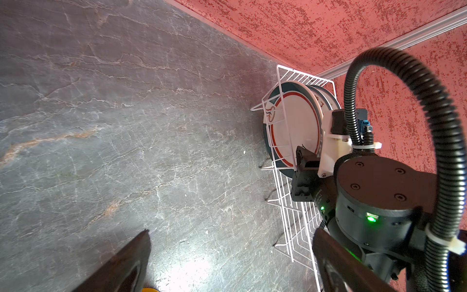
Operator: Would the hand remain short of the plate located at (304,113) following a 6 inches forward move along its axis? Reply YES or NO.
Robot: YES
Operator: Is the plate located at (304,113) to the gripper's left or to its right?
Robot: right
